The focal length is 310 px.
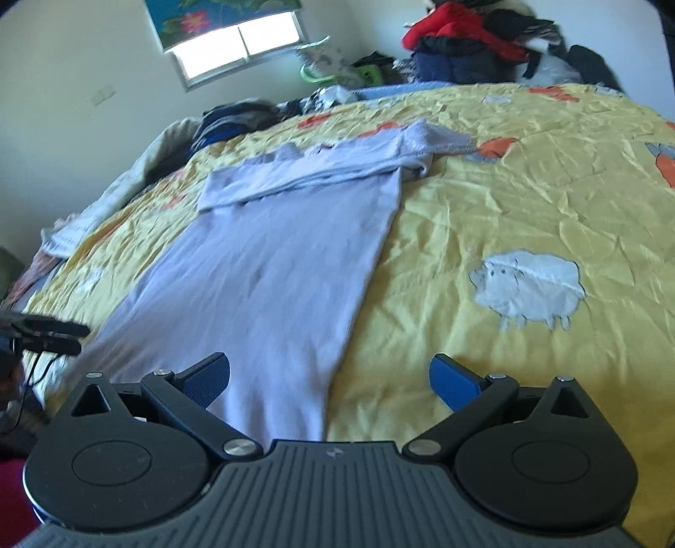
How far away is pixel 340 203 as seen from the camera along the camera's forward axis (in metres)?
0.306

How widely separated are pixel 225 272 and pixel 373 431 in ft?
0.663

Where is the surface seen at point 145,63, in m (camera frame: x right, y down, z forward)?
(-1.328, -1.553, 1.525)

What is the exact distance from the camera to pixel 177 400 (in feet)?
0.221

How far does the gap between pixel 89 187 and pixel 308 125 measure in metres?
1.946

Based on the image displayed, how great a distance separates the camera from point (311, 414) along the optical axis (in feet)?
0.482

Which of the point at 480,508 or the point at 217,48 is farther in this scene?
the point at 217,48

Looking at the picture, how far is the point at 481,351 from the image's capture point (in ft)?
0.472

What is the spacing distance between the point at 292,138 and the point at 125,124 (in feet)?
6.198

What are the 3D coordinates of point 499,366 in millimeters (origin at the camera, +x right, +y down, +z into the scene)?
(81, 41, 134)

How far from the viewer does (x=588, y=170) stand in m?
0.227

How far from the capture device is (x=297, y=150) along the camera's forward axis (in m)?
0.512

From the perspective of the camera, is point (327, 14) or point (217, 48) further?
point (327, 14)

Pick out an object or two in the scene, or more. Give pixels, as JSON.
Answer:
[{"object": "window", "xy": [241, 42]}]

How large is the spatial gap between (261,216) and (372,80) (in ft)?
7.693

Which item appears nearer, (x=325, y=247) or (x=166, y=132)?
(x=325, y=247)

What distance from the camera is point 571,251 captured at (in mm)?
167

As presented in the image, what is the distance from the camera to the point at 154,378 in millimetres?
77
